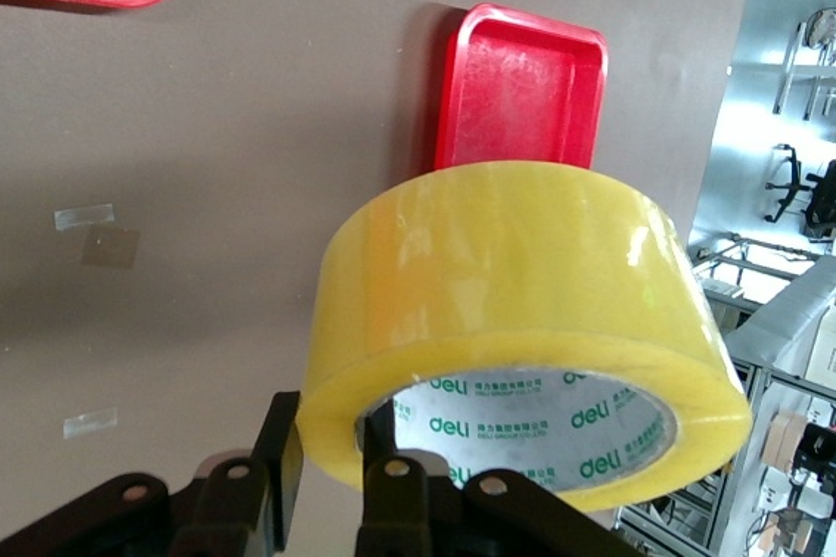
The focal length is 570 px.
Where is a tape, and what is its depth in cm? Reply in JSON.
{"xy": [519, 299], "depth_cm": 10.9}
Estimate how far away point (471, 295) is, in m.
0.11
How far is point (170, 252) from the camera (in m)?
0.37
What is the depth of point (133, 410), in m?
0.37
